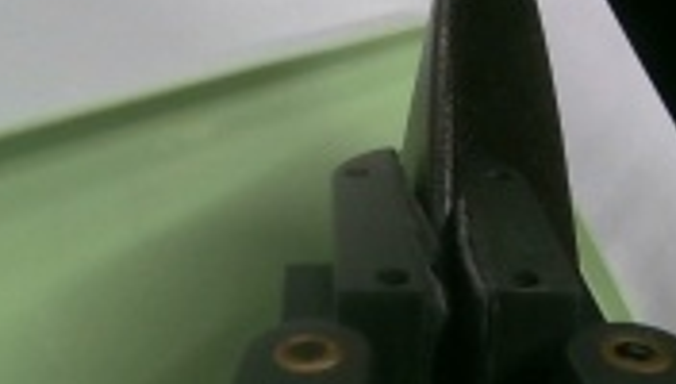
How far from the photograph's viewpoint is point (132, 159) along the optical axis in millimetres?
223

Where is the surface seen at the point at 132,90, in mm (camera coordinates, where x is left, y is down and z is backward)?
(58, -29, -237)

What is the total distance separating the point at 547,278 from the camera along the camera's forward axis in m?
0.079

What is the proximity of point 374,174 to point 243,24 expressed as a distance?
0.173 meters

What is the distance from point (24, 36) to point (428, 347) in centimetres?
17.2

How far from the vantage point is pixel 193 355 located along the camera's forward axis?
0.710 ft

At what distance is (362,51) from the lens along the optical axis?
1.031 ft

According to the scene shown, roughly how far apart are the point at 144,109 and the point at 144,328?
59 millimetres

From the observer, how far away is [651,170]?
0.519 meters

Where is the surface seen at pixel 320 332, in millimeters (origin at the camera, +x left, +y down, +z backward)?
(2, 13, -76)

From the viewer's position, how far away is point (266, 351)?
73mm

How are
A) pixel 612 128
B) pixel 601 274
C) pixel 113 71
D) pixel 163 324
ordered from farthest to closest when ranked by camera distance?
pixel 612 128 > pixel 601 274 > pixel 113 71 > pixel 163 324

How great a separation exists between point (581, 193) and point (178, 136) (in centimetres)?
26.0

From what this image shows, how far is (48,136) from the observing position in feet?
0.657

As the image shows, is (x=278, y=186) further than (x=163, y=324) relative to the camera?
Yes

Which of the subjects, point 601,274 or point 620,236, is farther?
point 620,236

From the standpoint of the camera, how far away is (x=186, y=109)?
0.791 feet

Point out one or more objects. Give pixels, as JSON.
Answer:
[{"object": "plate", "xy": [485, 74]}]
